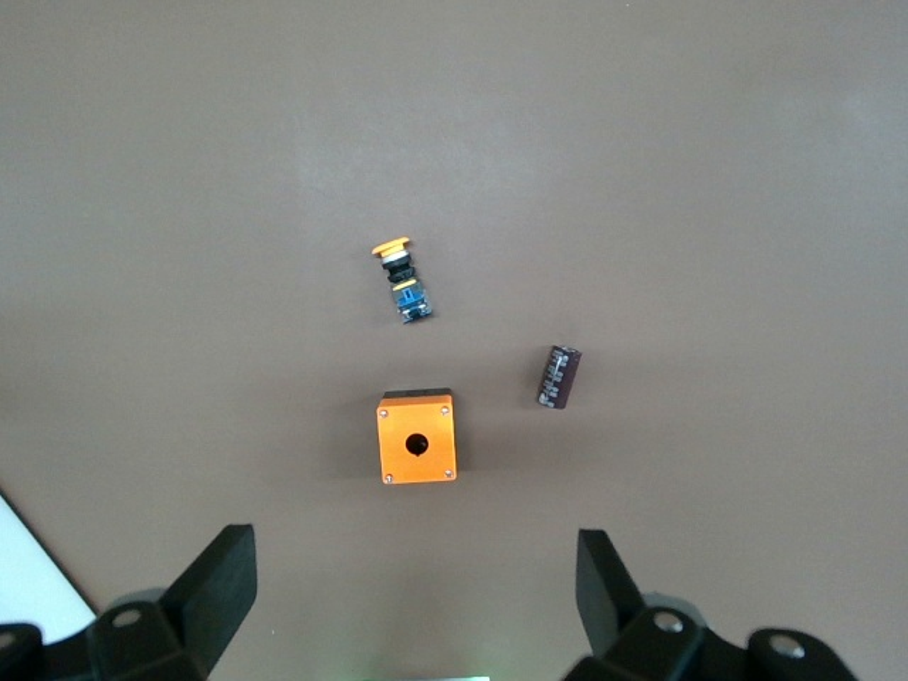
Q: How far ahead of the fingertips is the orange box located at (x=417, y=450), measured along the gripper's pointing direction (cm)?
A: 36.3
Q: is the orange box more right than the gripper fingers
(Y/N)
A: N
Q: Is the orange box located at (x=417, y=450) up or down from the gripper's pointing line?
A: down
